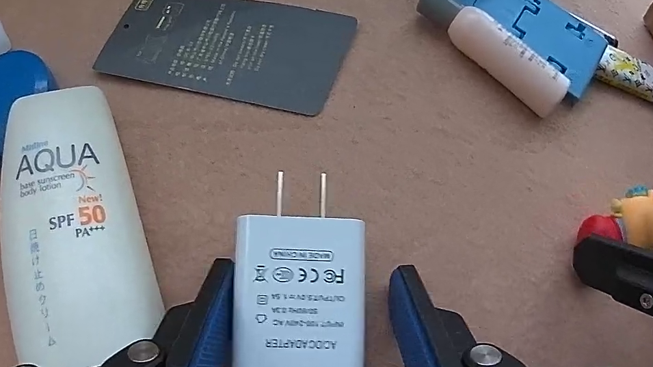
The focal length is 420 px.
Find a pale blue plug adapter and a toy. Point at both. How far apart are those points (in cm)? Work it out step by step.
Pale blue plug adapter: at (299, 304), depth ~ 10.2 cm
Toy: at (631, 222), depth ~ 12.7 cm
Gap across the image ~ 12.6 cm
Depth gap = 12.7 - 10.2 = 2.5 cm
Distance = sqrt(gap across the image**2 + depth gap**2) = sqrt(12.6**2 + 2.5**2) = 12.8 cm
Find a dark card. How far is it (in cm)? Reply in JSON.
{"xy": [231, 51], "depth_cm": 15.8}
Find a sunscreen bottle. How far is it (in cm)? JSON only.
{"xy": [67, 229], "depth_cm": 9.9}
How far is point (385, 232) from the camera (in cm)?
13.5
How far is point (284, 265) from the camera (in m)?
0.105
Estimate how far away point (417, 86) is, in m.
0.159
